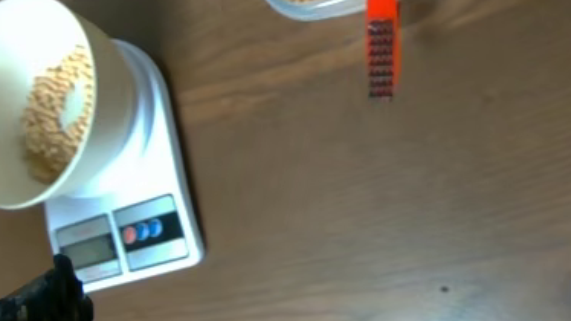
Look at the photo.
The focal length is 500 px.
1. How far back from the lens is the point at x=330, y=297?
383 mm
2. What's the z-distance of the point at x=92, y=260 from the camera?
462 mm
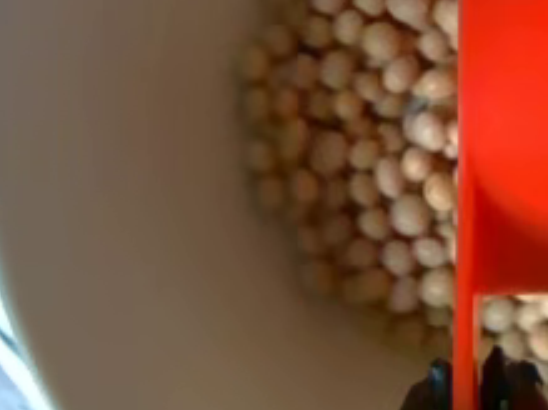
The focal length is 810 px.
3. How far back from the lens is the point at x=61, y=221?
118 mm
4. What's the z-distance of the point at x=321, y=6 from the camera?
145 mm
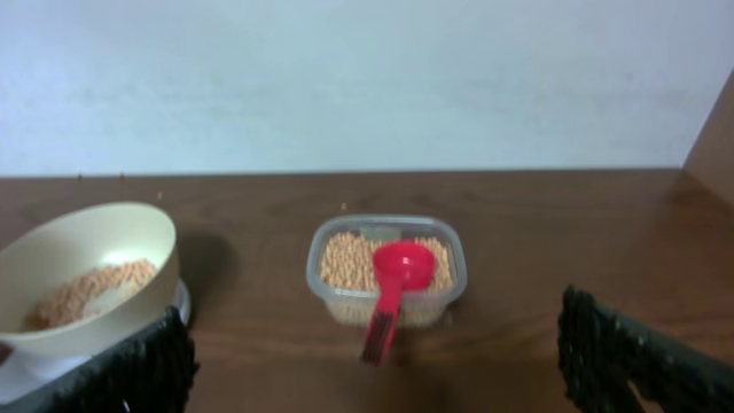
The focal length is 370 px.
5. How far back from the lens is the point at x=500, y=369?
356 mm
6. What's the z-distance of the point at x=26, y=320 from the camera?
341 mm
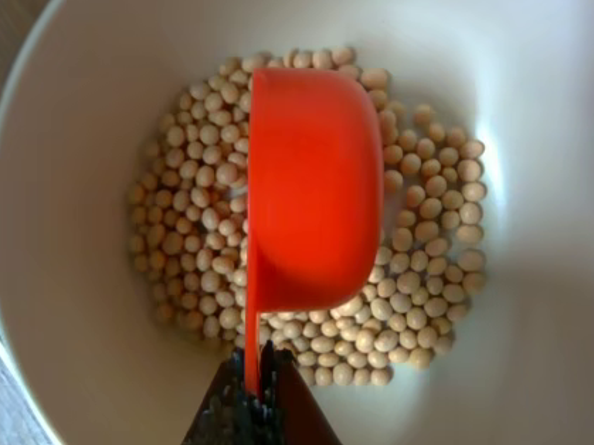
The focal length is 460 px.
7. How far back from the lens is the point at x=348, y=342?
159 mm
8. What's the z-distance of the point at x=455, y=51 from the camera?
141 mm
